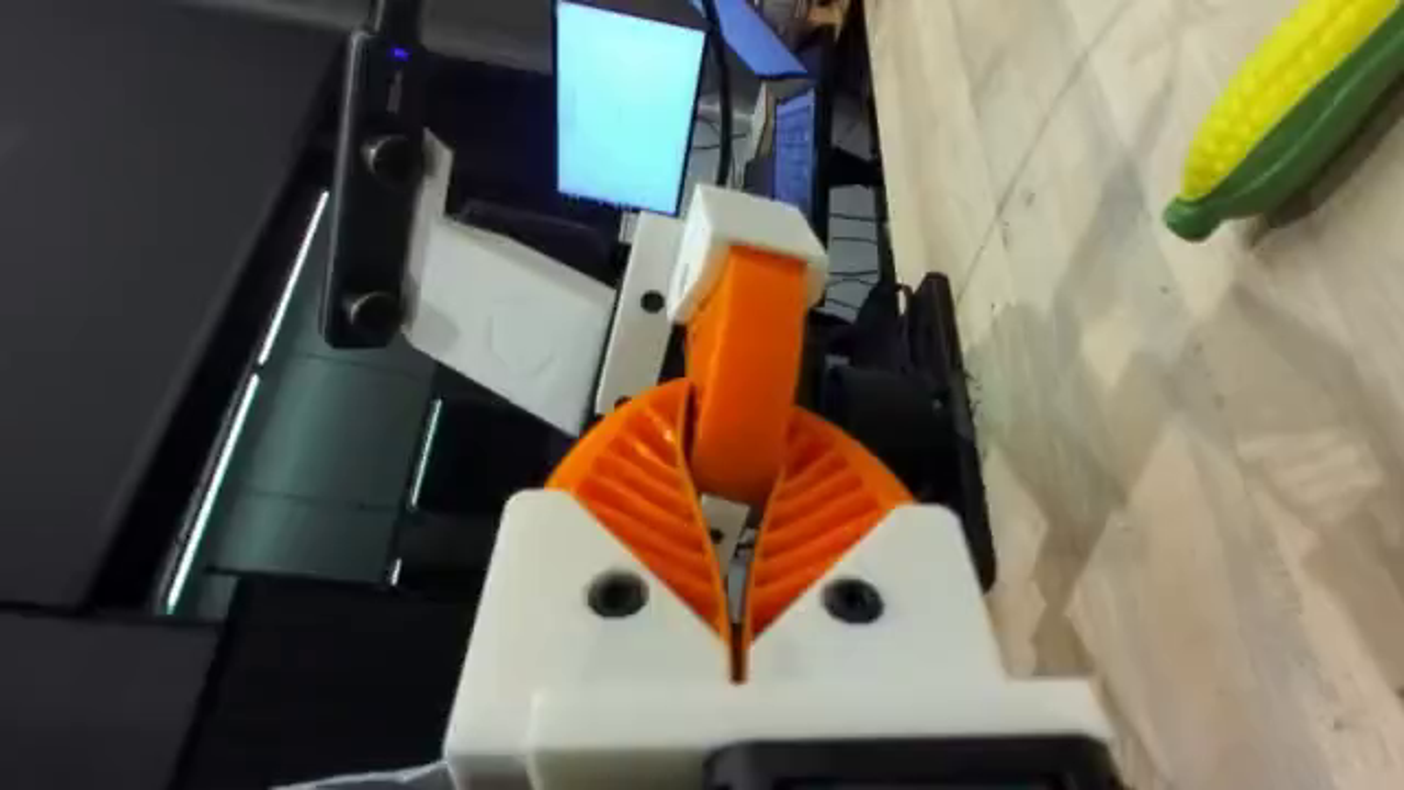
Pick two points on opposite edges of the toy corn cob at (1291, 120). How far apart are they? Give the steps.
Real size ≈ 3.4 cm
Edge pixels: (1236, 73), (1334, 157)
Apparent size = √((1334 − 1236)² + (157 − 73)²) = 129 px
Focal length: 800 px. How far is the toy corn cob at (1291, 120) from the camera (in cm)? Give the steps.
Depth = focal length × real size / apparent size = 800 × 3.4 / 129 = 21.1 cm
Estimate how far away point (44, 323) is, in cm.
220.8
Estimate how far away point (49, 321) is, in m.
2.215
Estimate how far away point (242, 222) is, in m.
2.500
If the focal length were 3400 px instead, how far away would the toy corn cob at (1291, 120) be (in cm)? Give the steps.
Depth = focal length × real size / apparent size = 3400 × 3.4 / 129 = 89.6 cm
